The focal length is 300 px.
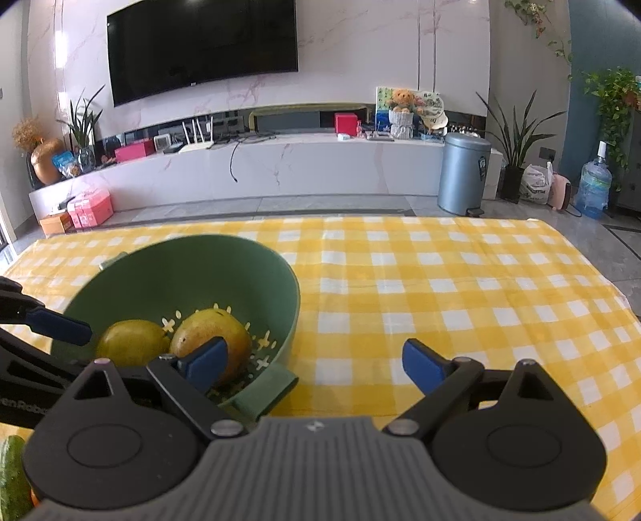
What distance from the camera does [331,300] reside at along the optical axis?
306 mm

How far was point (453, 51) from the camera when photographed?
1297mm

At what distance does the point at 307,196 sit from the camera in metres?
1.611

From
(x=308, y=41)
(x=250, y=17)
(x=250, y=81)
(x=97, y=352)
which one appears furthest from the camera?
(x=250, y=81)

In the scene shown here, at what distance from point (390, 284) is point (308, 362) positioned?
0.135 m

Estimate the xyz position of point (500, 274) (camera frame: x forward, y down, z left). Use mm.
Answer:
(328, 6, -234)

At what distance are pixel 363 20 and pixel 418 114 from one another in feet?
2.132

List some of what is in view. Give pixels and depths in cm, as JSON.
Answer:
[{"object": "grey bin", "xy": [463, 176], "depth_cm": 129.2}, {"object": "tablecloth", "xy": [441, 289], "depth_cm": 31.3}, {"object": "TV console", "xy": [281, 160], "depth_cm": 150.9}, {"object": "bowl", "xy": [224, 257], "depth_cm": 26.4}]

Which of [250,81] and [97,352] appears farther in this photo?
[250,81]

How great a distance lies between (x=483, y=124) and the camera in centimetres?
155.1

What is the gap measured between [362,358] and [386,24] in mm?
1805

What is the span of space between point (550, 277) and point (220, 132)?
177.5 cm

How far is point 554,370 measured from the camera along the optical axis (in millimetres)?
204

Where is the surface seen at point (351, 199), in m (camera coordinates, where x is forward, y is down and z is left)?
(1.568, -0.376, -0.191)

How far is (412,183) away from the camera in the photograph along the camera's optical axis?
1.556m

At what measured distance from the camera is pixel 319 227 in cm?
43.8

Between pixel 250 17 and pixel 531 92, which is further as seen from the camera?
pixel 531 92

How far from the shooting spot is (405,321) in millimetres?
277
